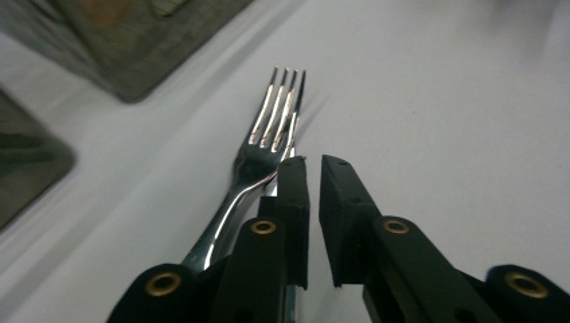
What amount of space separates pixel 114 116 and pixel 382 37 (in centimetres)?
17.3

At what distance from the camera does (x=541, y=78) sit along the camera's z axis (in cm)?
18.0

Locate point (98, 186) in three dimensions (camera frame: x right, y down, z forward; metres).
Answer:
(-0.088, 0.012, 0.137)

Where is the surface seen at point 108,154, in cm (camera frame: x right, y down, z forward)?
(-8.9, -0.4, 14.6)

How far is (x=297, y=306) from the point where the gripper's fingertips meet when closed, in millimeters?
50

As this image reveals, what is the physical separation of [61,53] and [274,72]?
0.377 ft

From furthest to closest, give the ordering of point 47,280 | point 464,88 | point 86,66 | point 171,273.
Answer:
point 464,88, point 86,66, point 47,280, point 171,273

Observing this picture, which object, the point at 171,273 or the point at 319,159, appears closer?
the point at 171,273

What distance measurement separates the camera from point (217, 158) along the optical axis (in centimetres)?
14.6

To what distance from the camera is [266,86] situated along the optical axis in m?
0.170

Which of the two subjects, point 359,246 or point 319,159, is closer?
point 359,246

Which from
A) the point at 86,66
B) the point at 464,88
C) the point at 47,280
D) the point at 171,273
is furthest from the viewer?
the point at 464,88

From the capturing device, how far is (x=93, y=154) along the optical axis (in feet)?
0.477

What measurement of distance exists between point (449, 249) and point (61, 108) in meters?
0.209

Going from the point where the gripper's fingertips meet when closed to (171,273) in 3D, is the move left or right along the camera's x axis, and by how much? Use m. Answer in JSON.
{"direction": "left", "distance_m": 0.032}

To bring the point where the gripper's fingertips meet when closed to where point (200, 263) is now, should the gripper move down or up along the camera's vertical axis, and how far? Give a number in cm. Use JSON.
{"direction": "down", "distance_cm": 2.9}

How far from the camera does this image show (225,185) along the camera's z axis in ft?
0.457

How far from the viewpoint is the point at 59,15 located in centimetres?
11.6

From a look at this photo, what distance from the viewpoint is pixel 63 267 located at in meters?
0.120

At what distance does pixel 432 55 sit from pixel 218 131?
144 mm

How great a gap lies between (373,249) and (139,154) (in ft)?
0.409

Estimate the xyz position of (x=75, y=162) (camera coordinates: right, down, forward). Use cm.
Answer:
(-10.3, 0.0, 14.3)

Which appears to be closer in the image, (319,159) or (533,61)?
(319,159)

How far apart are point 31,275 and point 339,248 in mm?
127

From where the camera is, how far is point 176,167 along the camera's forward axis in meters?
0.143

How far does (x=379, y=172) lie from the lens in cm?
14.5

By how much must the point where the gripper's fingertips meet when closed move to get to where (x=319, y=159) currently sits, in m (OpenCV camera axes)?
(0.008, -0.008, 0.034)
